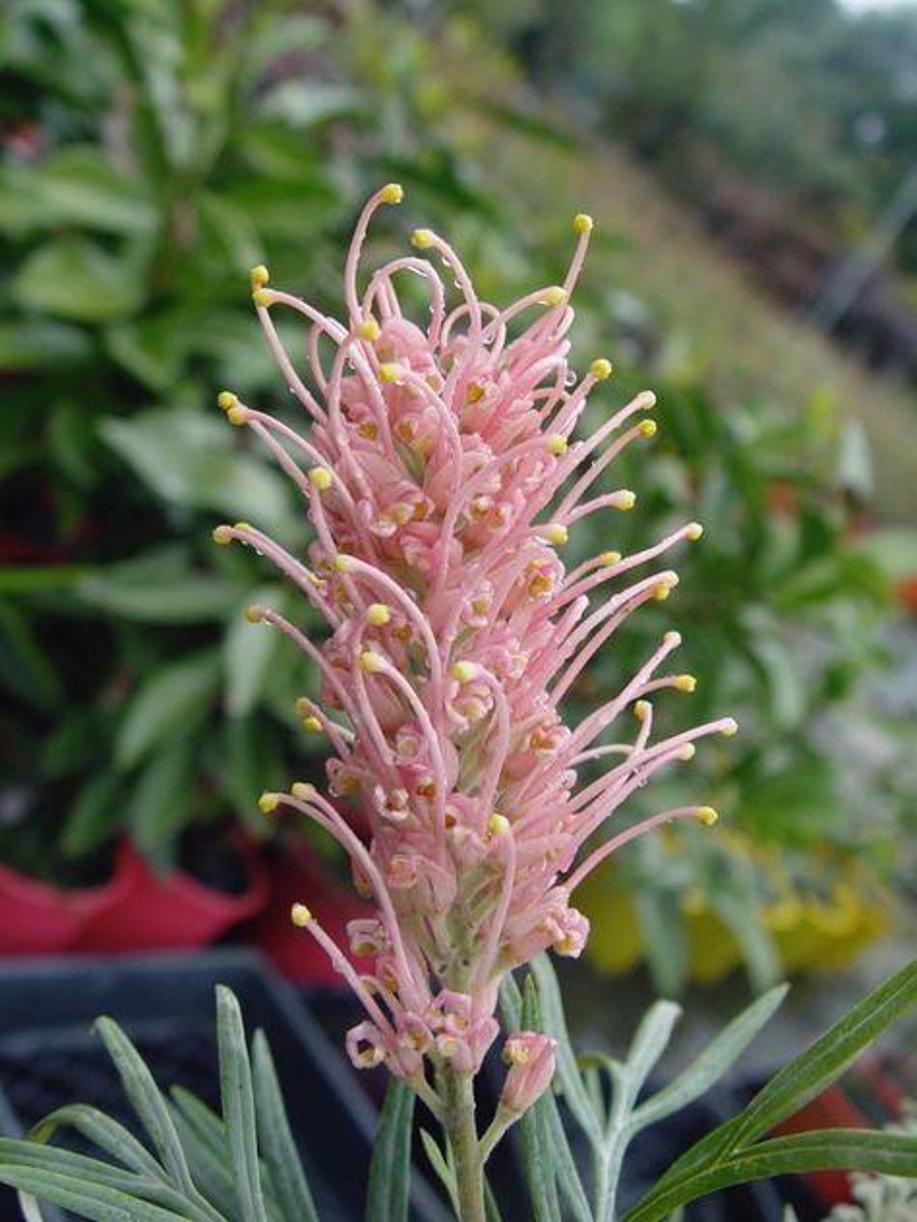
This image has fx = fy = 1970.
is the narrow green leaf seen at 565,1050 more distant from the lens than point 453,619 yes
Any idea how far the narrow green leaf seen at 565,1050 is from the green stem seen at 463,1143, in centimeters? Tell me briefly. My estimate is 4.0 cm.
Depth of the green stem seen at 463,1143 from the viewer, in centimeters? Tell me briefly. 29.6 cm.
